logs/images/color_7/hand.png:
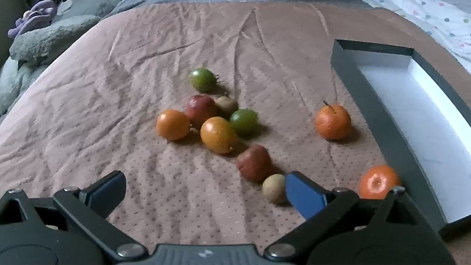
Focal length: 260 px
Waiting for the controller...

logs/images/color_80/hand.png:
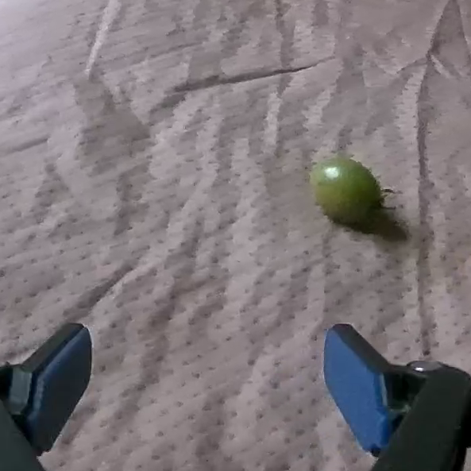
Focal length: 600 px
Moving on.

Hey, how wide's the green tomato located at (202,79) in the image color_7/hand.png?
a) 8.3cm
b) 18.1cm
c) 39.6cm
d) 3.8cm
d

